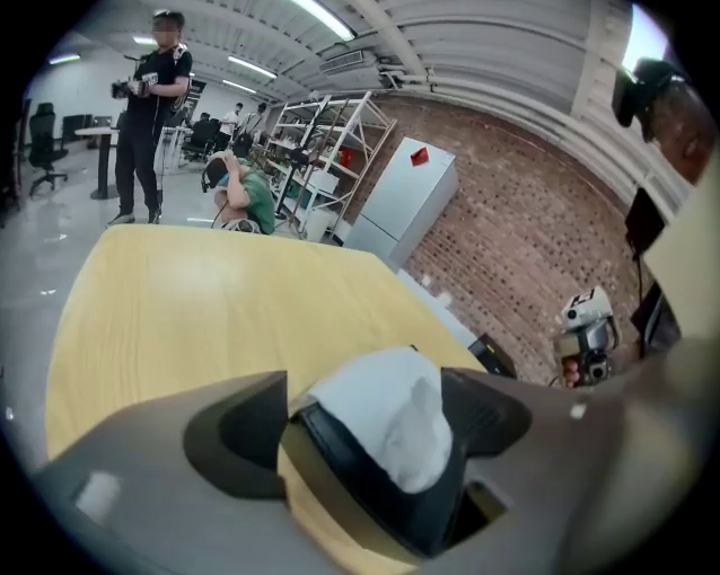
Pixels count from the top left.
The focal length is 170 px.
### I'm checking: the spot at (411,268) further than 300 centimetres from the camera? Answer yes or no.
No

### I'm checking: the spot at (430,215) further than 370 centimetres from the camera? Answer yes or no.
No

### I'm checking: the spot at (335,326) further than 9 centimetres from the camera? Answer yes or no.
Yes

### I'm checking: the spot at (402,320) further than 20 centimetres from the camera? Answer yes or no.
Yes

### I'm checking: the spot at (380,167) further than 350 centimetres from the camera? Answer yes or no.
No

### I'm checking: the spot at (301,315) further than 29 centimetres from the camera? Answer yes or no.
No

